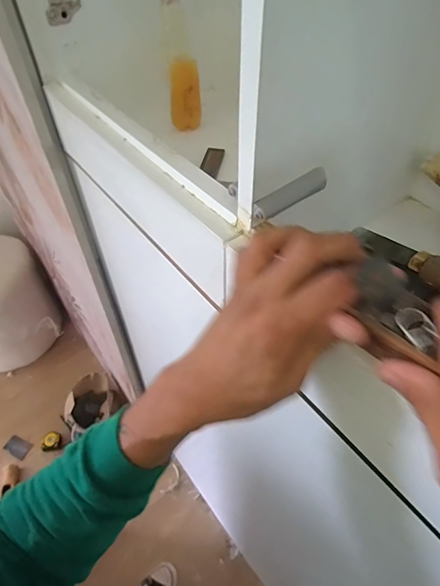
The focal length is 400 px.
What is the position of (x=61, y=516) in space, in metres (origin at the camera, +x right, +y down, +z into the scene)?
(-0.127, 0.179, 0.316)

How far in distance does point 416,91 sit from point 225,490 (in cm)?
133.1

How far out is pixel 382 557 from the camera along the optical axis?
3.690ft

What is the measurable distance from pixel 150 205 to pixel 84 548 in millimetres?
618

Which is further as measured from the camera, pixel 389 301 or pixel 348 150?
pixel 348 150

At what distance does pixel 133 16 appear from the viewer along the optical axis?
53.2 centimetres

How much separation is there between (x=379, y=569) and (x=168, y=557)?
666 mm

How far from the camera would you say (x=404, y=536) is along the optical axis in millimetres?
1110

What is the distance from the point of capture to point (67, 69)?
1.836 feet

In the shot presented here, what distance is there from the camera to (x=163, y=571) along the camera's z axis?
3.995ft

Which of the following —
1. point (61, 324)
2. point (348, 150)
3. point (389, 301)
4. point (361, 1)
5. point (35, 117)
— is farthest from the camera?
point (61, 324)

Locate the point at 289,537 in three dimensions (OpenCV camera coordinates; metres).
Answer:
(0.217, 0.766, 1.256)

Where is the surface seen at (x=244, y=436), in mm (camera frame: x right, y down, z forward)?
(86, 505, 1404)

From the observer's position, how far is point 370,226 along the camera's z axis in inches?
18.75

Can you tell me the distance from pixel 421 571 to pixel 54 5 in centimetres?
143.7

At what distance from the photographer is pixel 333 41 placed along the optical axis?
278mm

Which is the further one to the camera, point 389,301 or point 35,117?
point 35,117

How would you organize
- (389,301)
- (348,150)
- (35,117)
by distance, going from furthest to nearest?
(35,117) > (348,150) > (389,301)

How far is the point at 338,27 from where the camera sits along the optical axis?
0.274m

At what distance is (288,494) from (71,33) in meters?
1.342

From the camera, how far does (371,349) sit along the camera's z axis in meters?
0.241

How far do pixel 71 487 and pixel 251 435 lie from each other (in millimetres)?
1160

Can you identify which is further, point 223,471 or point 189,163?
point 223,471
